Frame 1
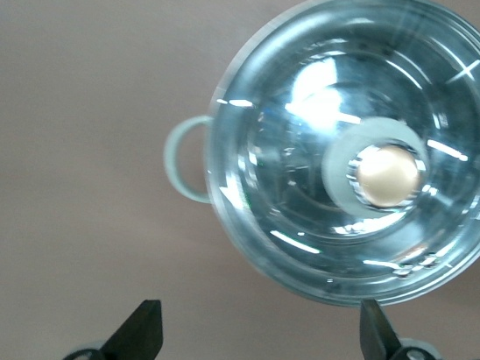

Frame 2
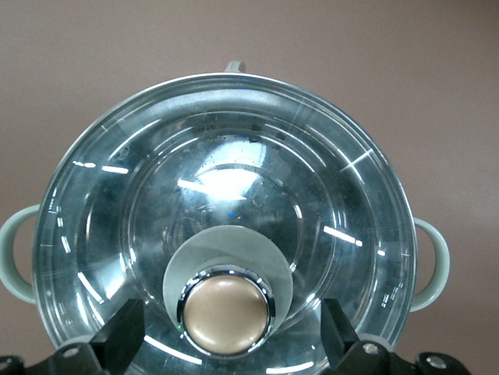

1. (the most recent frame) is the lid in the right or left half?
Left
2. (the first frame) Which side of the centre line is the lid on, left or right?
Right
